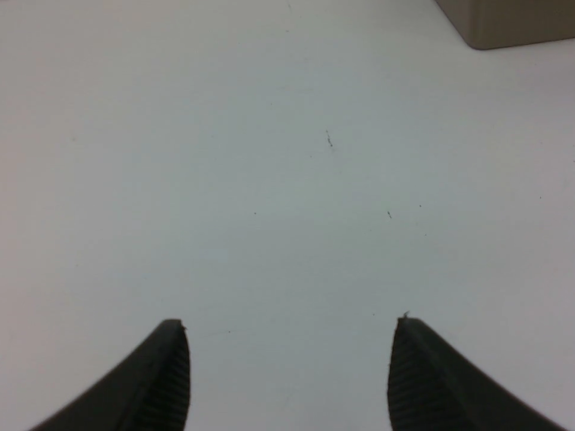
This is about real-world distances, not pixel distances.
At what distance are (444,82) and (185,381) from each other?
0.327 m

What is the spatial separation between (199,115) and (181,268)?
0.129 m

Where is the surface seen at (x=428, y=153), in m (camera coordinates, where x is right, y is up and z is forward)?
(0.087, 0.038, 0.337)

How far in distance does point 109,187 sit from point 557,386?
0.262 metres

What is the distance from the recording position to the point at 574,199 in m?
0.307

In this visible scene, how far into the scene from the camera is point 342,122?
14.21 inches

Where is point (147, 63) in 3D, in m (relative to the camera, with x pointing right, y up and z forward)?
(-0.108, 0.117, 0.417)

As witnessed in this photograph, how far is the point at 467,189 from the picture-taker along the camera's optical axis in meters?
0.316

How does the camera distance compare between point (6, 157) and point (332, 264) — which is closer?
point (332, 264)

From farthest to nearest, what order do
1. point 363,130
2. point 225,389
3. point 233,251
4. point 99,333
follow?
point 363,130 > point 233,251 > point 99,333 > point 225,389

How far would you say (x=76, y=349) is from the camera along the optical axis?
0.259m

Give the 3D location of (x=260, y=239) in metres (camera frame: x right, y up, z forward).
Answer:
(-0.015, -0.013, 0.299)

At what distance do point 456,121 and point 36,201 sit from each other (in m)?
0.269

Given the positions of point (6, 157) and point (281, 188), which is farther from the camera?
point (6, 157)

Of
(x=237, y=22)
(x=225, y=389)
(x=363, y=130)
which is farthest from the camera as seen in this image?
(x=237, y=22)

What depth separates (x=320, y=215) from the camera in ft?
1.009

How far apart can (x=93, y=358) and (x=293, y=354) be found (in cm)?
9.5

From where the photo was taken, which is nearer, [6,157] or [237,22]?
[6,157]

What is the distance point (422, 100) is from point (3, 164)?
0.920 ft

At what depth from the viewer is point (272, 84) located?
392 mm

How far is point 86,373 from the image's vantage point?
0.824 ft

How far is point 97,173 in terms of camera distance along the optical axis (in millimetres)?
339

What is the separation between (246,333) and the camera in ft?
0.857
